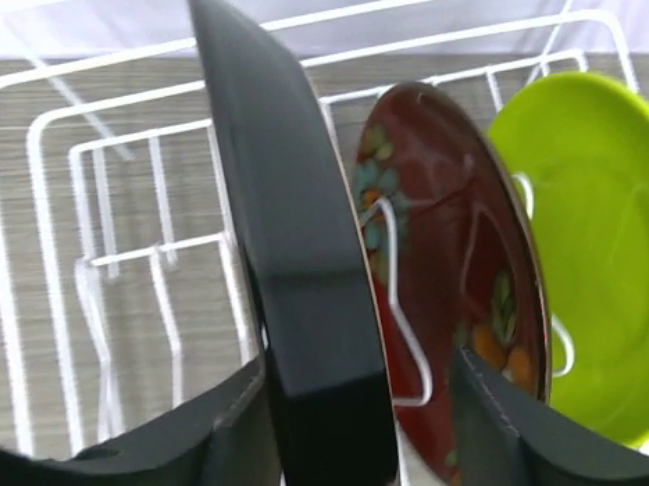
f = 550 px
[request] Is the left half of the image free of the part of the lime green plate seen at x=613, y=252?
A. yes
B. no
[reply] A
[request] Which edge of the photo, left or right, is the lime green plate seen at x=613, y=252 nearer to?
A. right
B. left
[reply] A
